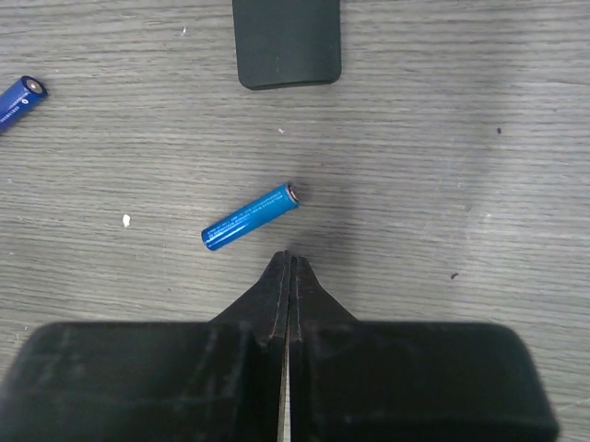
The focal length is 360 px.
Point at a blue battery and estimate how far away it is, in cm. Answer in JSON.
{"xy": [251, 216], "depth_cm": 14.0}
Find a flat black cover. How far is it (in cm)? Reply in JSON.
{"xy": [288, 41], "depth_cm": 12.8}
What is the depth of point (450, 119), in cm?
12.8
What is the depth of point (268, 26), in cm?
12.8
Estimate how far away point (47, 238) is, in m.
0.172
